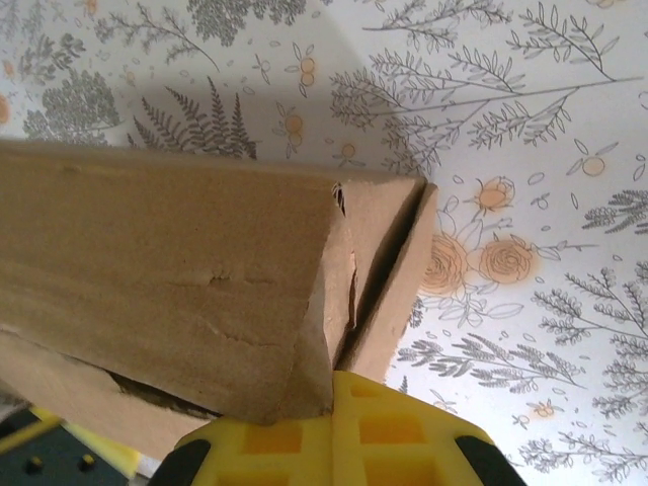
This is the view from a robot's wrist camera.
Query: Give me the range from the camera to the spot at 264,400. (Unit: m) Digits only.
Result: 0.073
Query: Give me the range from the camera to the spot at 455,442. (Unit: m) Digits only.
Result: 0.061
Query: Give me the range from the camera to the spot at 215,440. (Unit: m) Digits only.
Result: 0.063
Query: Give me the range from the camera to the spot at 504,307. (Unit: m) Digits only.
Result: 0.233
Query: Give me the range from the camera to the spot at 615,453. (Unit: m) Digits only.
Result: 0.228
Query: Give me the range from the camera to the spot at 277,449. (Unit: m) Digits only.
Result: 0.063
Query: Estimate the camera's range to the spot at 430,420. (Unit: m) Digits only.
Result: 0.068
Query: The spot at 277,449 to the spot at 430,420, how far? (Unit: m) Digits only.
Result: 0.026
